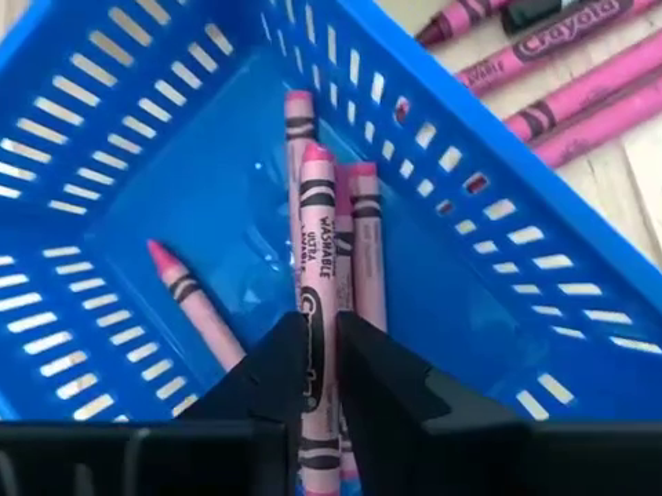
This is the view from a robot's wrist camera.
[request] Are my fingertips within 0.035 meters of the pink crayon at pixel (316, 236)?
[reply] yes
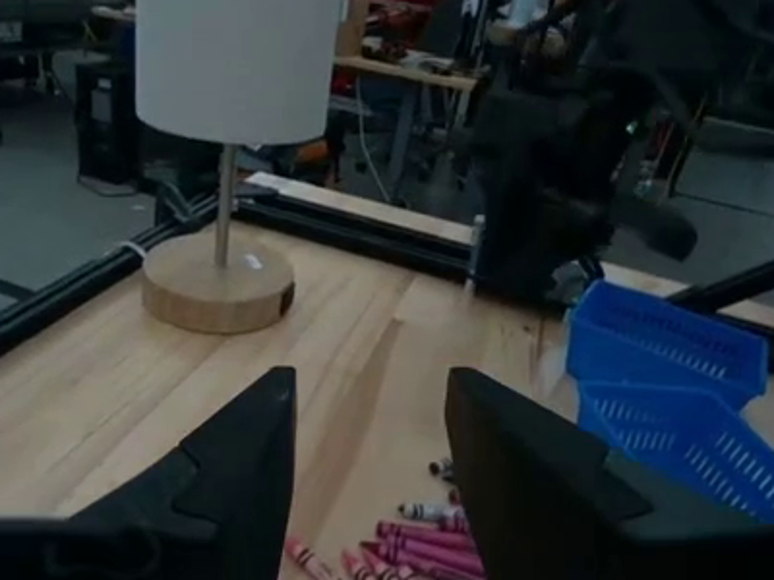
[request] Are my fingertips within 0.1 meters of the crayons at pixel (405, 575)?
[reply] no
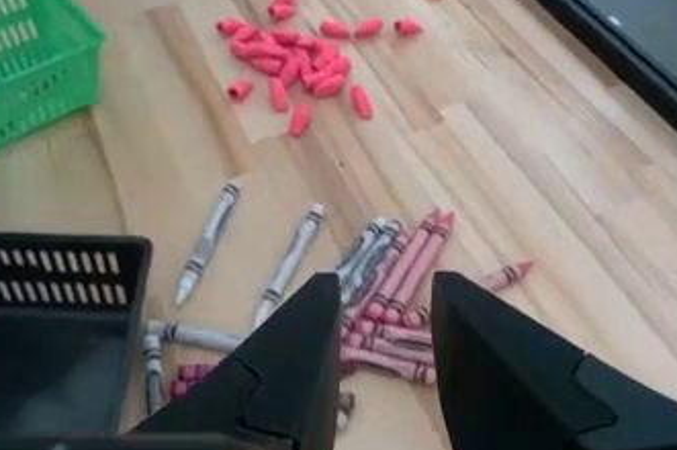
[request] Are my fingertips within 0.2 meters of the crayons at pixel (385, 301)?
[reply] no
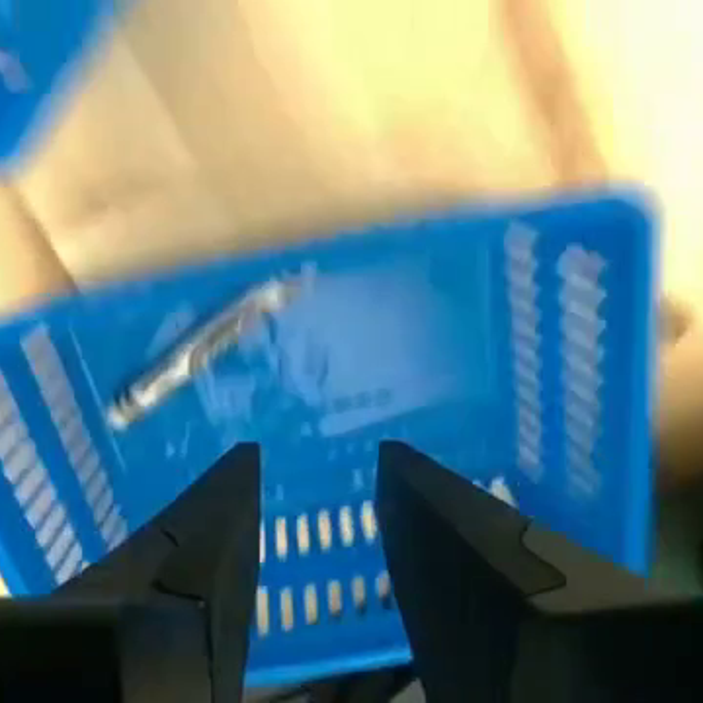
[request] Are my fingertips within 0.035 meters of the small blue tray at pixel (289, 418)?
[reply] no
